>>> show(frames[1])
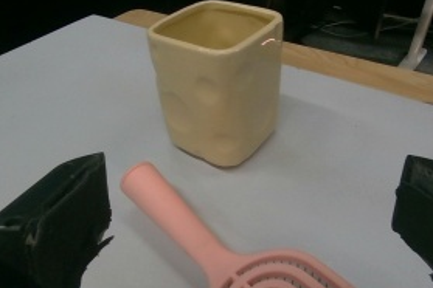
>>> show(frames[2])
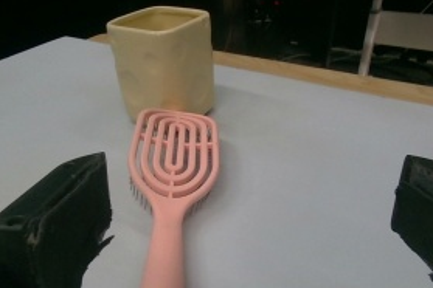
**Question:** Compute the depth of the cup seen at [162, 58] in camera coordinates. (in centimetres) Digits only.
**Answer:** 30.6

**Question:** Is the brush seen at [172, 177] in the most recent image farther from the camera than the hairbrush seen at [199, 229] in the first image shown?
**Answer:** Yes.

